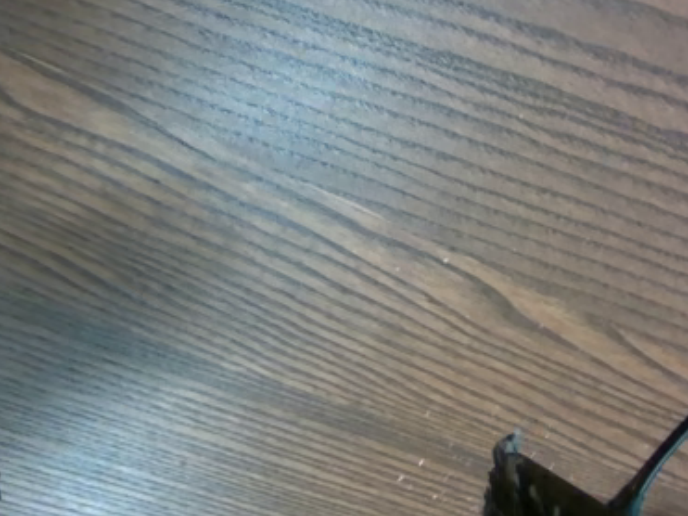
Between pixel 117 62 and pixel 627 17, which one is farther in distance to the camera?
pixel 627 17

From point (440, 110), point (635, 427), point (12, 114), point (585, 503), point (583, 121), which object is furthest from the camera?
point (635, 427)

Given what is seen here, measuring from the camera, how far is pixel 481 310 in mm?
248

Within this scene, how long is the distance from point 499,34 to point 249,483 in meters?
0.190

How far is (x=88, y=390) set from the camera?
20.1 centimetres

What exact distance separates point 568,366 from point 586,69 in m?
0.120

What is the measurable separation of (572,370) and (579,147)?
9.3 centimetres

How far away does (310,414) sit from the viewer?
23.4 centimetres

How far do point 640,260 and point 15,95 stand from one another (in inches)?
9.64

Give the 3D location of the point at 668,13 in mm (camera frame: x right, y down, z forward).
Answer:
(117, -89, 241)

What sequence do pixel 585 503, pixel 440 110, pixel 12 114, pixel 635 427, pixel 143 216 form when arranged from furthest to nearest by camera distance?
1. pixel 635 427
2. pixel 440 110
3. pixel 143 216
4. pixel 12 114
5. pixel 585 503

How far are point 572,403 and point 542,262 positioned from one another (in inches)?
2.71

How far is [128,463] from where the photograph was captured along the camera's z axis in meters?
0.213

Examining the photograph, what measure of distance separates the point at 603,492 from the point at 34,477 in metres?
0.251

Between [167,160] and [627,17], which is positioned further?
[627,17]

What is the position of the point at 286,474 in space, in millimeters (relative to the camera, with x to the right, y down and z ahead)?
(-23, 86, 238)

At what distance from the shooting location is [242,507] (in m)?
0.235

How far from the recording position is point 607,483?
11.67 inches

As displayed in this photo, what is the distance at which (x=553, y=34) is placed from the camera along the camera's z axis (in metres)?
0.227

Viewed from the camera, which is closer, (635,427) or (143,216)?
(143,216)

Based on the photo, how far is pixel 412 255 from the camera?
23.1 centimetres

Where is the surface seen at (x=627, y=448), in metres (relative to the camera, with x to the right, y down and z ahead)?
(0.127, 0.087, 0.294)

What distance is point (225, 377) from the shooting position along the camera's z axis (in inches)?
8.57
